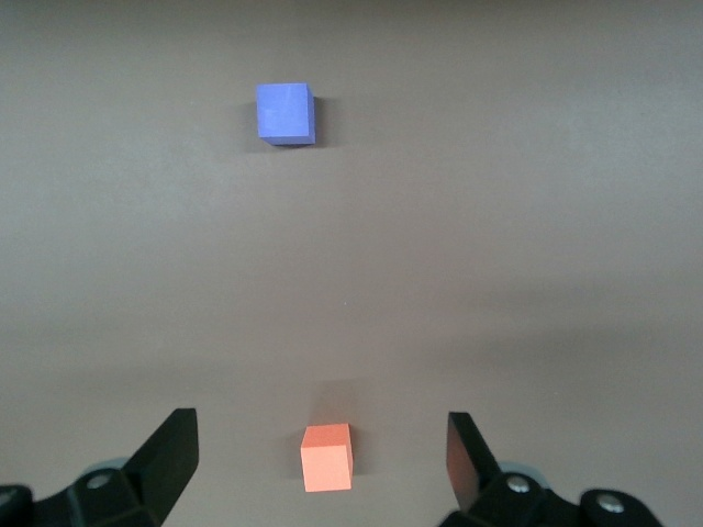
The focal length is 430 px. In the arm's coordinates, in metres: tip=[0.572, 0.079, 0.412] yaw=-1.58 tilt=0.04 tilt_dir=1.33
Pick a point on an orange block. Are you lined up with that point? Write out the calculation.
Orange block: at (327, 457)
Spot straight below the gripper: (356, 276)
Error right in the image ~ -0.039 m
Error up in the image ~ -0.231 m
Image right, in the arm's axes = (cos(yaw), sin(yaw)) = (cos(-1.58), sin(-1.58)) = (-0.009, -1.000)
Image up, in the arm's axes = (-sin(yaw), cos(yaw)) = (1.000, -0.009)
Move = error right * image right + error up * image up = -0.039 * (-0.009, -1.000) + (-0.231) * (1.000, -0.009) = (-0.231, 0.041) m
Goal = tip + move = (0.572, 0.079) + (-0.231, 0.041) = (0.341, 0.120) m
Distance to move = sqrt((-0.231)**2 + 0.041**2) = 0.235 m
Lined up (within 0.02 m)? 0.235 >= 0.02, so no
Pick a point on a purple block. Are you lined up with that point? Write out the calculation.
Purple block: at (286, 113)
Spot straight below the gripper: (356, 276)
Error right in the image ~ -0.077 m
Error up in the image ~ 0.201 m
Image right, in the arm's axes = (cos(yaw), sin(yaw)) = (cos(-1.58), sin(-1.58)) = (-0.009, -1.000)
Image up, in the arm's axes = (-sin(yaw), cos(yaw)) = (1.000, -0.009)
Move = error right * image right + error up * image up = -0.077 * (-0.009, -1.000) + 0.201 * (1.000, -0.009) = (0.202, 0.075) m
Goal = tip + move = (0.572, 0.079) + (0.202, 0.075) = (0.774, 0.154) m
Distance to move = sqrt(0.202**2 + 0.075**2) = 0.215 m
Lined up (within 0.02 m)? 0.215 >= 0.02, so no
